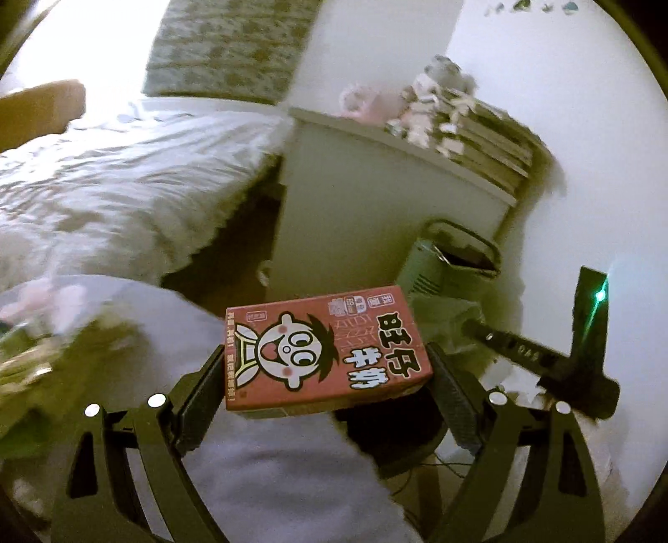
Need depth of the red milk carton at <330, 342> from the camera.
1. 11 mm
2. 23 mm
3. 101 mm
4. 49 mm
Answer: 3.
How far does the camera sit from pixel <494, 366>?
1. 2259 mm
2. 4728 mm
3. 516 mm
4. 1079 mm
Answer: 3.
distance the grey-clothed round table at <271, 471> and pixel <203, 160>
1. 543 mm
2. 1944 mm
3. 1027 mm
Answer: 3.
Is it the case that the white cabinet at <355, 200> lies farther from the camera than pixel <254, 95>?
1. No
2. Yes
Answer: 1.
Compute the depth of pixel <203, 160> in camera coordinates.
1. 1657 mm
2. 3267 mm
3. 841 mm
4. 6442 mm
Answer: 3.
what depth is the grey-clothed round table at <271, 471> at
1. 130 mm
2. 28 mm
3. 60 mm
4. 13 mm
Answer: 1.
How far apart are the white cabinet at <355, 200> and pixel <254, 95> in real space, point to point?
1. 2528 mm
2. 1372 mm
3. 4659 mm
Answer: 2.
